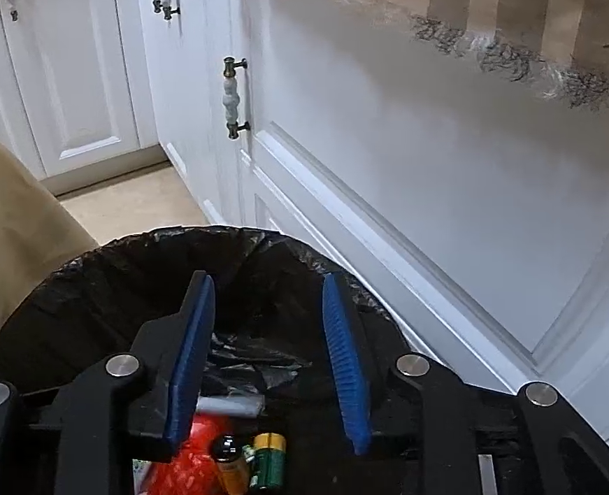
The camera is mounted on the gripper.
Query: What's the spatial distance between point x=142, y=353 and point x=570, y=327? Measure in cm.
Result: 27.2
Query: does point x=603, y=211 sit closer to the lens than point x=205, y=106 does
Result: yes
Query: Say how far point x=461, y=237 is from point x=432, y=41. Measure in cm.
Result: 16.2
Query: What is the depth value of point x=570, y=327? Measure in cm.
Result: 24.9
Query: Camera-wise, point x=432, y=41 or point x=461, y=237, which is closer?
Result: point x=432, y=41
